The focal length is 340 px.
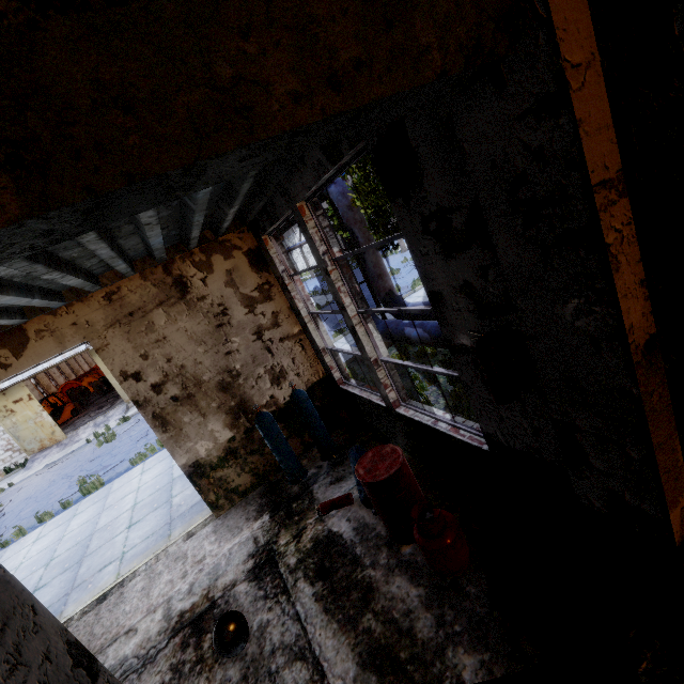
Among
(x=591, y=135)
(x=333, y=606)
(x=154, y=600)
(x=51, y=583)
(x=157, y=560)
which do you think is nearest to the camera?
(x=591, y=135)

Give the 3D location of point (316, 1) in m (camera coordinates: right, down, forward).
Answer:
(-0.07, -0.94, 0.94)

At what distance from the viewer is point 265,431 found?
6.02m

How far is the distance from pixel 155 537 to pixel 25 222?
26.8 feet

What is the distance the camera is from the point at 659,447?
1.81m

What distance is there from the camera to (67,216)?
34.3 inches

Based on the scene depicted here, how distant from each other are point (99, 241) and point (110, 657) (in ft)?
18.1

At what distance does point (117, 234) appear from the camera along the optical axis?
12.4ft

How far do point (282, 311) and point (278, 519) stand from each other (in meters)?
3.70

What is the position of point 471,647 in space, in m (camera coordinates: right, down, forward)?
(1.14, 2.67, 3.00)

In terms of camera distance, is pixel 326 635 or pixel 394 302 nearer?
pixel 326 635

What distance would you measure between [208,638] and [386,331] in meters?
6.47

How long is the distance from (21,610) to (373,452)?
365cm

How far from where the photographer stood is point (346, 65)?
105 cm

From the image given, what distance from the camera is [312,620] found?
12.6 feet

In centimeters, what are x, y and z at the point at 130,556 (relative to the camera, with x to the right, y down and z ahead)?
(-419, 425, 679)

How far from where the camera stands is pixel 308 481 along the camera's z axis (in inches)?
245

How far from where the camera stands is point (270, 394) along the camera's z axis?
6.73 meters

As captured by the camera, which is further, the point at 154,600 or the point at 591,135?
the point at 154,600

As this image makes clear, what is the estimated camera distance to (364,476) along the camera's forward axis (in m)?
4.06

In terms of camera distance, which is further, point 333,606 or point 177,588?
point 177,588

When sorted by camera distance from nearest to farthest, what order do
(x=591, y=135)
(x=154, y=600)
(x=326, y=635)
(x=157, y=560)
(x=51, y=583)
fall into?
(x=591, y=135), (x=326, y=635), (x=154, y=600), (x=157, y=560), (x=51, y=583)

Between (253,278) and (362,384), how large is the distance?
2.86 meters
